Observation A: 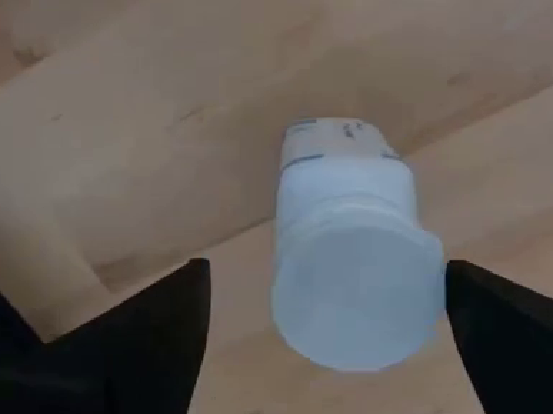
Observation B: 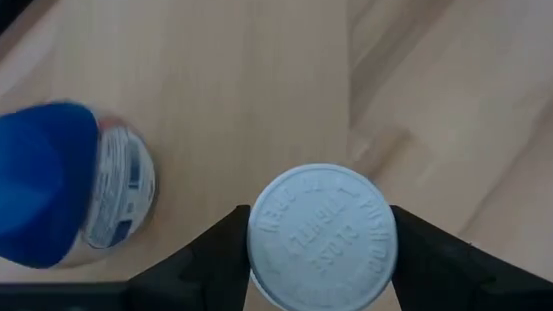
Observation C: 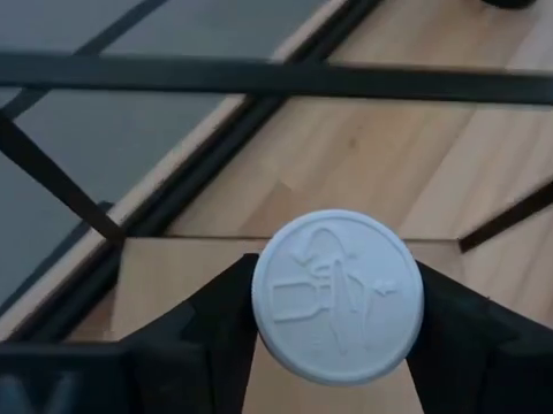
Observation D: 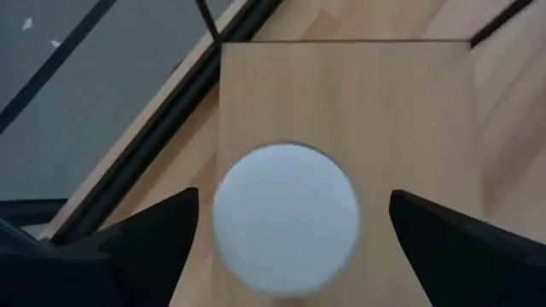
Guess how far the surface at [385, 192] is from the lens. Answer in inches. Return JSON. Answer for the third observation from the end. {"estimate_in": 9.5}
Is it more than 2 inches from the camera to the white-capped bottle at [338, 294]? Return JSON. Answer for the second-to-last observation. {"estimate": true}
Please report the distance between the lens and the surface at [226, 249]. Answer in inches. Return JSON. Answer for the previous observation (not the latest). {"estimate_in": 8.4}
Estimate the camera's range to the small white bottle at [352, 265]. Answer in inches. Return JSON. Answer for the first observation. {"estimate_in": 4.0}
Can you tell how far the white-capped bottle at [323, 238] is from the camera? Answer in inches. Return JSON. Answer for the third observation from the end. {"estimate_in": 3.5}
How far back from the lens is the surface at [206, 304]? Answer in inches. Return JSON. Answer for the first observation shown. {"estimate_in": 4.1}
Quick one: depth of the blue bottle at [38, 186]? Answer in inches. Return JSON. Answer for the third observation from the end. {"estimate_in": 4.7}
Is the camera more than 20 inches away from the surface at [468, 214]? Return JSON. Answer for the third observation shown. {"estimate": false}
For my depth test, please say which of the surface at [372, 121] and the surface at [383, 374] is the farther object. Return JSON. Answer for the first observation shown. {"estimate": "surface at [383, 374]"}
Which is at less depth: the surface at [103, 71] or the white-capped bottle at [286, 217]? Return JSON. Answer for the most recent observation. {"estimate": "white-capped bottle at [286, 217]"}
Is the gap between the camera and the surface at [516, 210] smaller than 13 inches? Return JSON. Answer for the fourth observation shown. {"estimate": true}
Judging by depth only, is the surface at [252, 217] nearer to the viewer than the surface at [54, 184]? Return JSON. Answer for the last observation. {"estimate": true}
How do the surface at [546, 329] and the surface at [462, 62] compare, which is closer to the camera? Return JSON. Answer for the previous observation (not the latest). {"estimate": "surface at [546, 329]"}
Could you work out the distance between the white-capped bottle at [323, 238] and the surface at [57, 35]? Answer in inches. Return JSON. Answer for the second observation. {"estimate_in": 9.1}
